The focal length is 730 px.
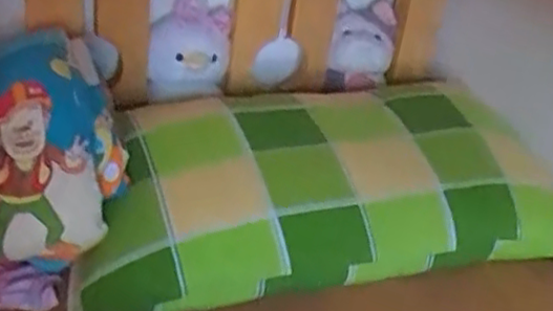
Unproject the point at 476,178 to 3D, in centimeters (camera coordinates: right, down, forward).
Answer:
(27.8, 3.2, 99.5)

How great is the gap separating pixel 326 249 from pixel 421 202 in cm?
13.5

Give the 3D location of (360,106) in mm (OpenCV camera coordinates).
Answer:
(126, -74, 1090)

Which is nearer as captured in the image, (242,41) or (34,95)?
(34,95)

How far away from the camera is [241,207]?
2.940 ft

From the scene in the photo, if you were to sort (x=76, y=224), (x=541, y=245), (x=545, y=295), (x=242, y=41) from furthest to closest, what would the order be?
1. (x=242, y=41)
2. (x=541, y=245)
3. (x=545, y=295)
4. (x=76, y=224)

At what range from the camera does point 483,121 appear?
108.4 cm

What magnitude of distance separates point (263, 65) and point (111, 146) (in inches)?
22.01

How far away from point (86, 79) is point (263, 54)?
1.571 ft

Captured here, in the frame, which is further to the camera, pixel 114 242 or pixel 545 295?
pixel 545 295

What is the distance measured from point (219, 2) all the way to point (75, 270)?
1.684ft

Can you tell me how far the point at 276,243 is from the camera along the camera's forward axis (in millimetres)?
851

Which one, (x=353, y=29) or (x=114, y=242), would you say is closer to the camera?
(x=114, y=242)

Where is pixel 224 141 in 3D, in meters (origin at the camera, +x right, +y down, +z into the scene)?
(-0.068, -0.018, 0.954)

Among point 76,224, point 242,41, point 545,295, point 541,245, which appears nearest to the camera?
point 76,224

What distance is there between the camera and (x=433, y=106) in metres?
1.088

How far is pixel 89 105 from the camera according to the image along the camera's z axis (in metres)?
0.871

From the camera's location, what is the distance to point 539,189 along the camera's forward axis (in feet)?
3.320

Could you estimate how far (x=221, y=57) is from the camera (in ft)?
3.707

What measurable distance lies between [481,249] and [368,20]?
444 mm

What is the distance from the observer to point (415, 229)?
920 millimetres

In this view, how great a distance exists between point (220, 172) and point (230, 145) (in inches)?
1.50

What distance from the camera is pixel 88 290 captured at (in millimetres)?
801
